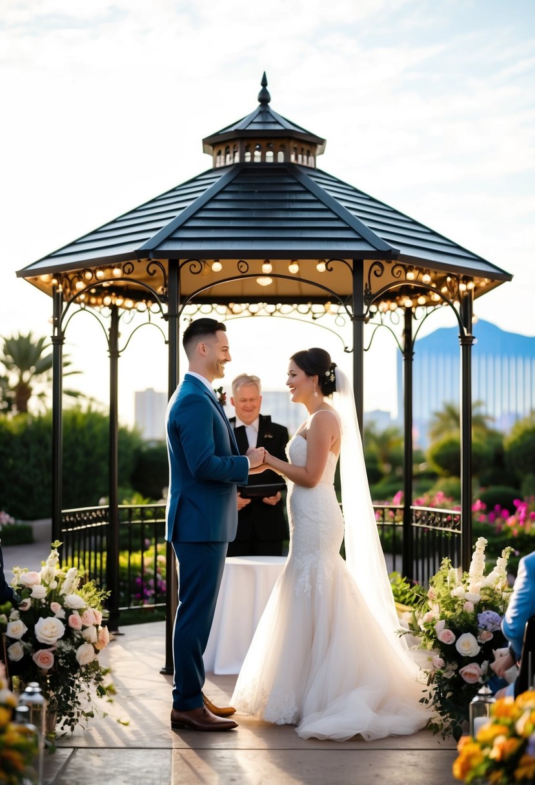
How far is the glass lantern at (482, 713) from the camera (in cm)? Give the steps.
Edge pixels: (488, 686), (470, 735)
Actual span: about 21.5 cm
Apparent span = sqrt((488 - 470)^2 + (735 - 686)^2) = 52 px
Focal length: about 900 px
Distance = focal length * actual span / apparent span = 900 * 21.5 / 52 = 372.1 cm
